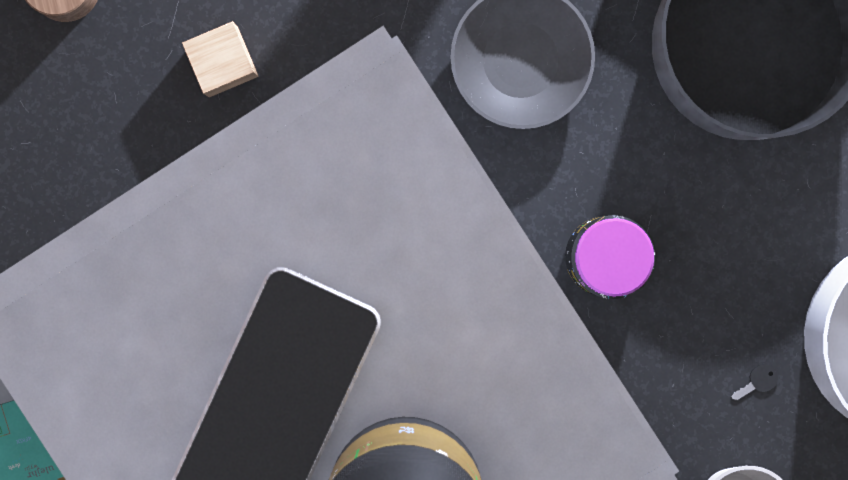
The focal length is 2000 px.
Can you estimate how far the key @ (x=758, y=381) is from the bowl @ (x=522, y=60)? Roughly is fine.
As the crow flies, the bowl @ (x=522, y=60) to the key @ (x=758, y=381) is 34 centimetres.

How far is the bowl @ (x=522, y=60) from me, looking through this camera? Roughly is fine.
The image puts the bowl @ (x=522, y=60) at a depth of 170 centimetres.

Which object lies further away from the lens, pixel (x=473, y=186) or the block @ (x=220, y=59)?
Between the block @ (x=220, y=59) and pixel (x=473, y=186), the one that lies farther from the camera is the block @ (x=220, y=59).

